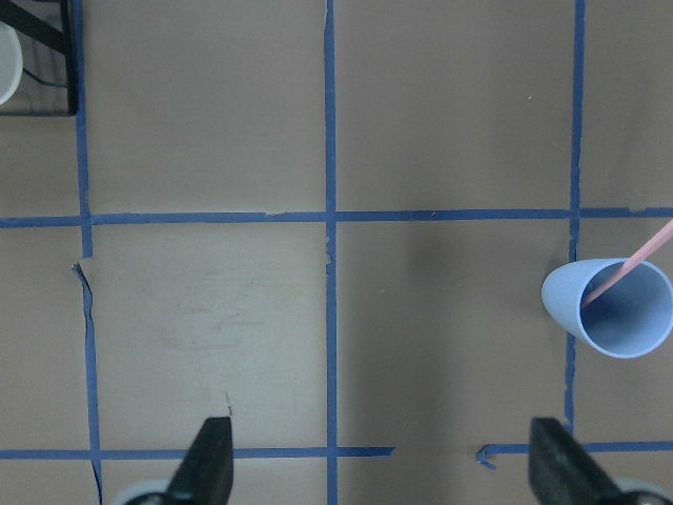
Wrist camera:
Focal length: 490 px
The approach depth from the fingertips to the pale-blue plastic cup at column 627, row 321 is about 26.4 cm.
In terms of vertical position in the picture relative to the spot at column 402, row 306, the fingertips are further down.
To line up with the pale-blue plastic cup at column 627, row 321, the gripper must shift right.
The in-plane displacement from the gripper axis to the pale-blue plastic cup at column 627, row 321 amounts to 24.0 cm to the right and 3.0 cm down.
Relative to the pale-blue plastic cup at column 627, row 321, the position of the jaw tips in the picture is lower.
